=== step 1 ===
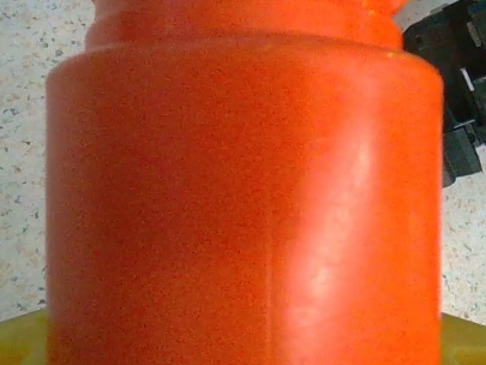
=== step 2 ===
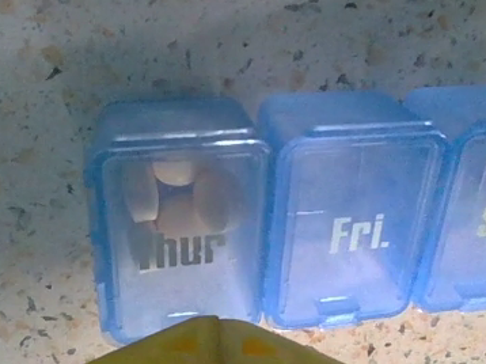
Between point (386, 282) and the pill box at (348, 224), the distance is 0.6 inches.
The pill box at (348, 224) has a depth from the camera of 3.6 inches.
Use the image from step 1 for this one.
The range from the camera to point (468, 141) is 7.1 inches.
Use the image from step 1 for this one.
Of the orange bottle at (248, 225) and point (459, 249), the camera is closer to the orange bottle at (248, 225).
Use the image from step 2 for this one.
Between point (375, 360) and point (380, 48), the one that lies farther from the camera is point (375, 360).
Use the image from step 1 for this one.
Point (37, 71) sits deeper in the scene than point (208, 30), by 6.3 inches.
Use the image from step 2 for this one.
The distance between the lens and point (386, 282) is 3.8 inches.
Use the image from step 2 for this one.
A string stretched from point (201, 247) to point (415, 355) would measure 3.0 inches.
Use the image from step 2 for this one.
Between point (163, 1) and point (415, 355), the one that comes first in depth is point (163, 1).
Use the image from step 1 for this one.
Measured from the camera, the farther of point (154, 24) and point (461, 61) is point (461, 61).
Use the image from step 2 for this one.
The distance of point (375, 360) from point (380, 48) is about 3.0 inches.
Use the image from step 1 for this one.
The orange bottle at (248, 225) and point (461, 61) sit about 6.1 inches from each other.
